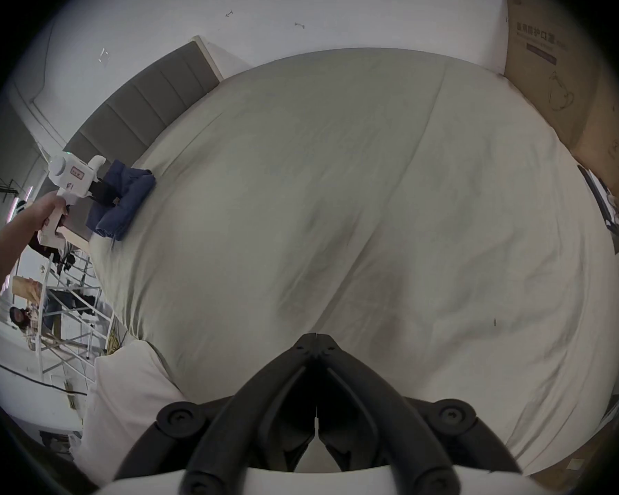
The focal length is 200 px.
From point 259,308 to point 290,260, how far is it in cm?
5.3

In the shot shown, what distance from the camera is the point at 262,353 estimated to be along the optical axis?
154 millimetres

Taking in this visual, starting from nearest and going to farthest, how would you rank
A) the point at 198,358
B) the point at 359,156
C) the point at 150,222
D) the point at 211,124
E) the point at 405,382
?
the point at 405,382 → the point at 198,358 → the point at 359,156 → the point at 150,222 → the point at 211,124

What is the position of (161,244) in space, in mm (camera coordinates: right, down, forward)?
(-231, -6, 252)

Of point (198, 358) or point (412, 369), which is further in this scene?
point (198, 358)

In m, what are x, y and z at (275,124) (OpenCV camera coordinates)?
(-0.058, -0.211, 0.294)

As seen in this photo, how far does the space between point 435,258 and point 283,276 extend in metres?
0.13

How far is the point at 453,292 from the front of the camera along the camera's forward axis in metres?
0.13

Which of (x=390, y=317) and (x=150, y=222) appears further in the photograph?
(x=150, y=222)

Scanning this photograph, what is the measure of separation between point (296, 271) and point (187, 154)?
0.41 m

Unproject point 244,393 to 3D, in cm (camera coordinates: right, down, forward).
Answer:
(-2.3, 5.1, 5.4)

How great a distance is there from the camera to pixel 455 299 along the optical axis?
127mm

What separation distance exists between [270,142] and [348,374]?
0.30 m

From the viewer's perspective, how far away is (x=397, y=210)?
0.17m

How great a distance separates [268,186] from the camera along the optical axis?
0.22 m

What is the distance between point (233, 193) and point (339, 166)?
0.14 metres

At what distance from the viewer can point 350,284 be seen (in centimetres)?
15.4

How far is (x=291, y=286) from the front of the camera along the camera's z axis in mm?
169

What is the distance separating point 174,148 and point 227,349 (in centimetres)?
55.3

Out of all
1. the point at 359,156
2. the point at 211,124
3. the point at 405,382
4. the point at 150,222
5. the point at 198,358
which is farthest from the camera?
the point at 211,124

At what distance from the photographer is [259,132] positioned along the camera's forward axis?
0.30m

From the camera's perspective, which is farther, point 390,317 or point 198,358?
point 198,358

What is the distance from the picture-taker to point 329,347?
0.09 meters
